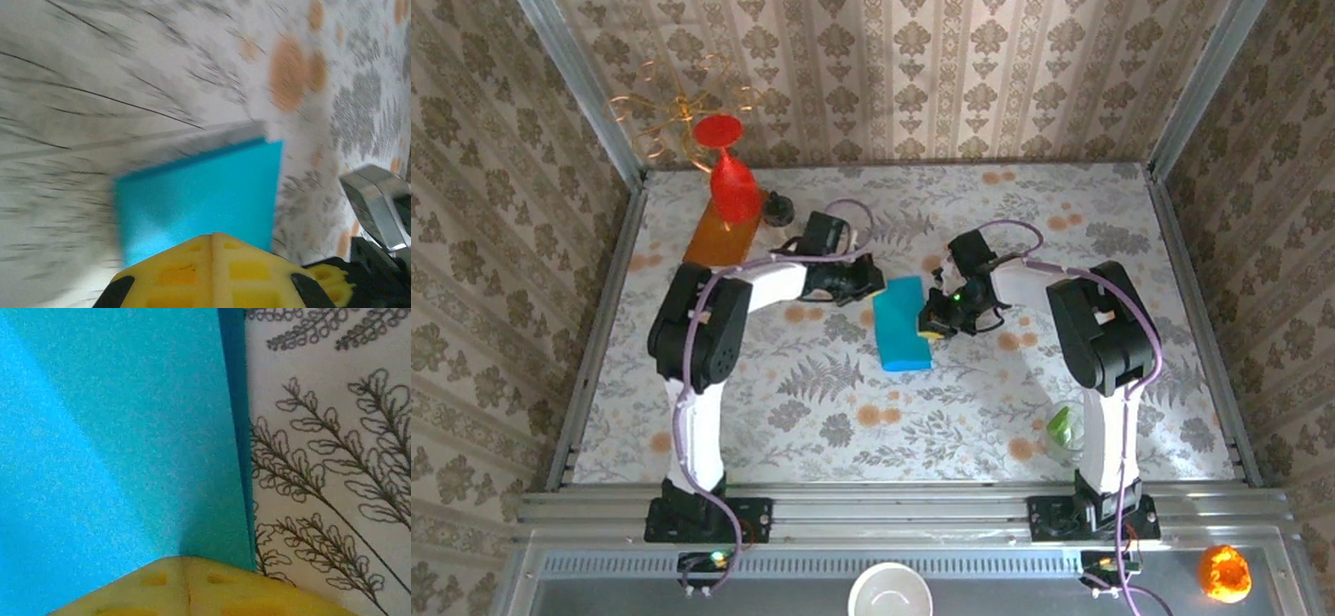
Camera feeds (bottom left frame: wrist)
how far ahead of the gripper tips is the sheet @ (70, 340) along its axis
About 1.2 centimetres along the axis.
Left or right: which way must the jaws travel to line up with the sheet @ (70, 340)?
I'd say left.
